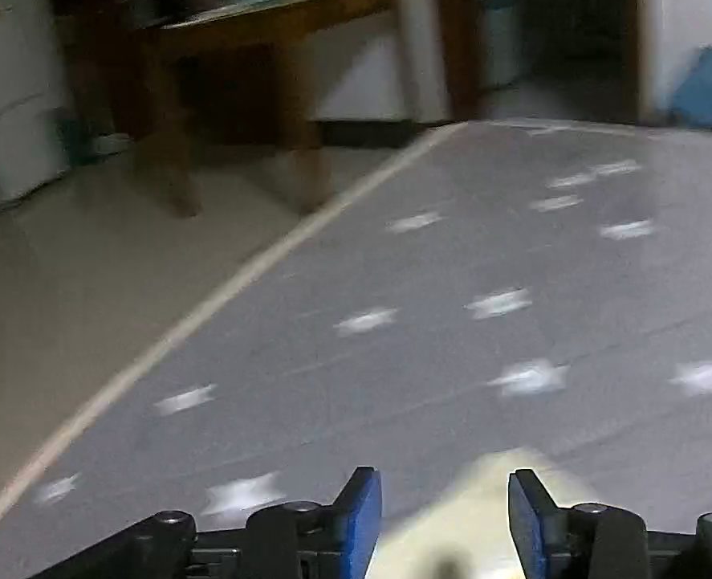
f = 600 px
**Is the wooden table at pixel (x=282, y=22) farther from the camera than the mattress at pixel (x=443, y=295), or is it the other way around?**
wooden table

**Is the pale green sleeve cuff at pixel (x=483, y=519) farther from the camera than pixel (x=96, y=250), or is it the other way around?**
pixel (x=96, y=250)

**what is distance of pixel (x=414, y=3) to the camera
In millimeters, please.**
2195

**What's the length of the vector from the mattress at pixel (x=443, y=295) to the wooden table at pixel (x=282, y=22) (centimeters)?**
165.8

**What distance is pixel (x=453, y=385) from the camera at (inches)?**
11.1

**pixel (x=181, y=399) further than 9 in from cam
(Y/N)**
Y

